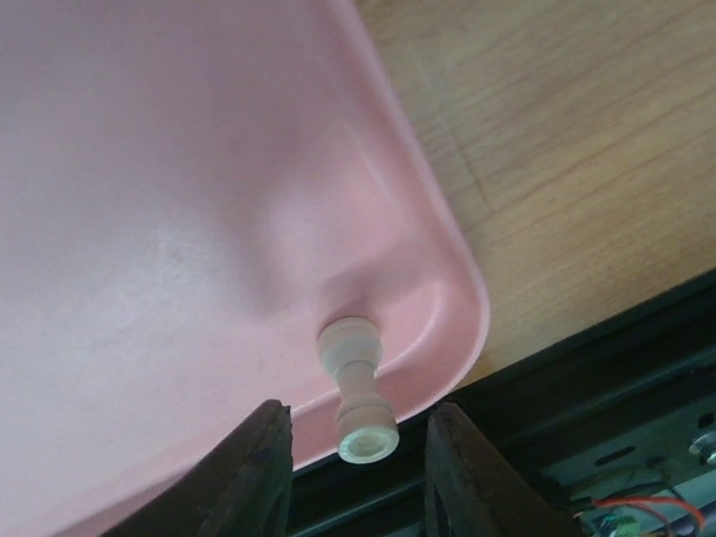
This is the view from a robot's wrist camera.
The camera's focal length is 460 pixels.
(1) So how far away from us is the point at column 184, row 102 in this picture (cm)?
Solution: That's 7.8 centimeters.
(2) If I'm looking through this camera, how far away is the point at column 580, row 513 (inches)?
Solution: Estimated at 6.7 inches.
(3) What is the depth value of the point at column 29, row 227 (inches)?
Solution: I'd estimate 3.4 inches.
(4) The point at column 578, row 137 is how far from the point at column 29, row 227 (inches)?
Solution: Just about 4.5 inches.
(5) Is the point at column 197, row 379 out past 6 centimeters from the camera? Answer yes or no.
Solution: yes
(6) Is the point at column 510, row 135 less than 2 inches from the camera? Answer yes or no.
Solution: no
